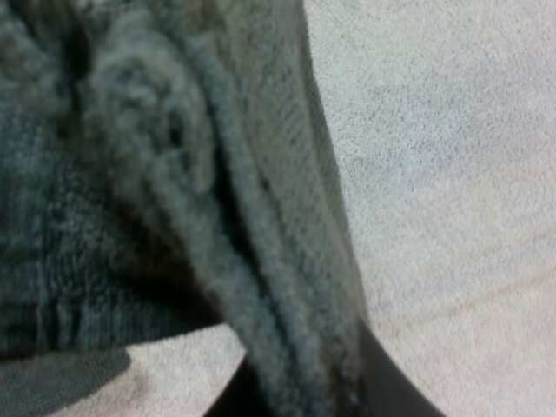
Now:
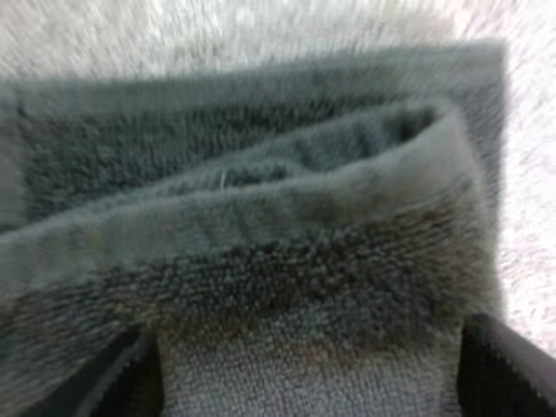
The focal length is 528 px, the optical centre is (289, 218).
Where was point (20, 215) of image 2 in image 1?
out of view
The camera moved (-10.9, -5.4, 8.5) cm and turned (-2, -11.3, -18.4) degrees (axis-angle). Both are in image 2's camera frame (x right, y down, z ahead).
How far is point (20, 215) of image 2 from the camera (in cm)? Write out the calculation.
Match in image 1: out of view, so can't triangulate
Depth by eye ≈ 12.6 cm
